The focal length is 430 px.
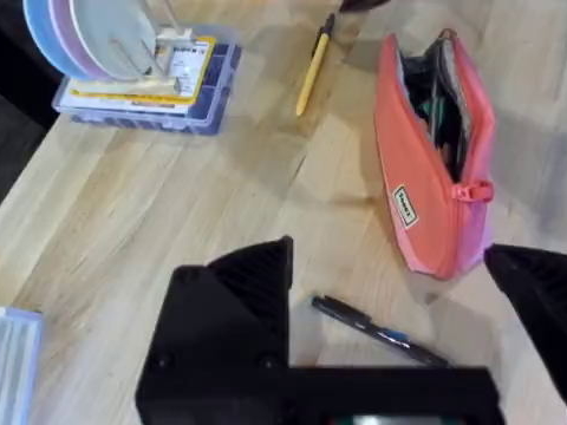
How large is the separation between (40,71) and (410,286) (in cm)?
141.2

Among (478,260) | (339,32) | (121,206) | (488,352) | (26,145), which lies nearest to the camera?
(488,352)

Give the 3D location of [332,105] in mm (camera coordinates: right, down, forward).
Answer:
(55, -120, 483)

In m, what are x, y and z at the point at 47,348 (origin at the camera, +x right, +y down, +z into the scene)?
(-0.234, 0.136, 0.431)

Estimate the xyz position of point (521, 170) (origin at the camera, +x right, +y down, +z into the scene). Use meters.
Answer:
(0.235, -0.041, 0.419)

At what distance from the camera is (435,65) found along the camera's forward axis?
41.3cm

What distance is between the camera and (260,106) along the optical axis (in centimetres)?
49.9

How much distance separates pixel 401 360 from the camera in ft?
1.222

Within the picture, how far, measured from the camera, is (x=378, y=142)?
0.434 m

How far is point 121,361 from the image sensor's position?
413mm

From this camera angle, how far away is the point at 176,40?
494 mm

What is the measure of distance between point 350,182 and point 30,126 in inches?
64.37

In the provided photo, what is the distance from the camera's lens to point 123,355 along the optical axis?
415 millimetres

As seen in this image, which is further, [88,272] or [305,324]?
[88,272]

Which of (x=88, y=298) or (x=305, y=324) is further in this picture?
(x=88, y=298)

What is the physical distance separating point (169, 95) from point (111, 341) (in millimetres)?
265

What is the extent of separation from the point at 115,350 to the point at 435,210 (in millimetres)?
324

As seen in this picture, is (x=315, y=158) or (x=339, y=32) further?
(x=339, y=32)

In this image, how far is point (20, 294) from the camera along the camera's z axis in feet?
1.504

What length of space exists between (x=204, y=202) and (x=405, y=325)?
0.238 m

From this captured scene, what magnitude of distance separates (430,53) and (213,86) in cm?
23.0

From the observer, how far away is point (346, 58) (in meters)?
0.504

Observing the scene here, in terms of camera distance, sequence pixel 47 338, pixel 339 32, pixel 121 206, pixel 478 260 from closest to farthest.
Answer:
pixel 478 260 < pixel 47 338 < pixel 121 206 < pixel 339 32
